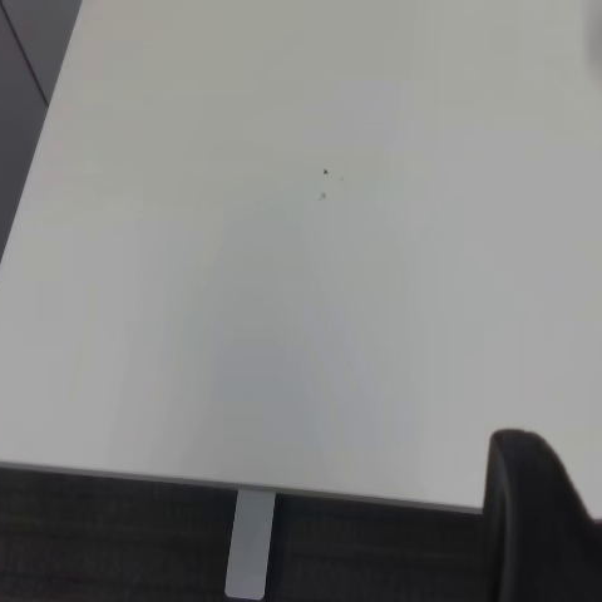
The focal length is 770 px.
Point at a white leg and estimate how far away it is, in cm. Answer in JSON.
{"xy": [246, 577], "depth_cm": 125.5}
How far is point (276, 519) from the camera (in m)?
1.323
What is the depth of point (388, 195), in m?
0.557
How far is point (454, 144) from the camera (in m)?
0.574
